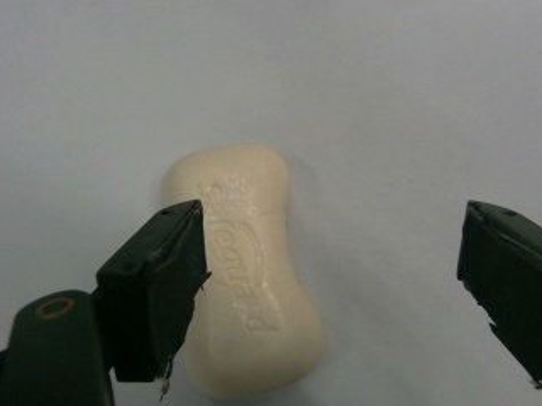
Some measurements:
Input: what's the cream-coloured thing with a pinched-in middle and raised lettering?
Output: it's a bar of soap.
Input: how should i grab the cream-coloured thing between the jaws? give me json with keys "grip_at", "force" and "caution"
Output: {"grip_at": "across the narrow middle", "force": "gentle but firm", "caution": "it can be slippery, especially if wet, and squeezing too hard may dent it"}
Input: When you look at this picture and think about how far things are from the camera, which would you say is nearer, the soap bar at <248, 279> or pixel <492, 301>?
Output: Pixel <492, 301>.
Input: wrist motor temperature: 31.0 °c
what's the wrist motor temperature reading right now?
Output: the wrist motor is at 31.0 °c.
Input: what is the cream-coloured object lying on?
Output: a plain pale grey surface
